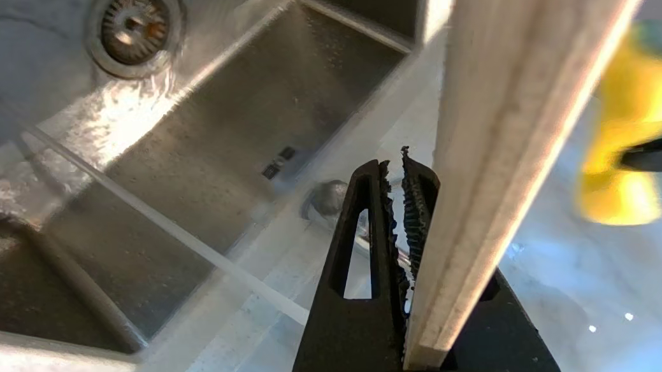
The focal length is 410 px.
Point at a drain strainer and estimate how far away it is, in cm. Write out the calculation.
Location: (136, 17)
Edges: (89, 17), (180, 35)
Apparent size = √((180 - 89)² + (35 - 17)²) = 93 px
Actual size ≈ 10.0 cm
Depth = focal length · actual size / apparent size = 410 · 10.0 / 93 = 44.1 cm
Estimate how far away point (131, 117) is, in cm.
49.4
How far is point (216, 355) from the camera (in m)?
0.485
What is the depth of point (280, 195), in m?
0.488
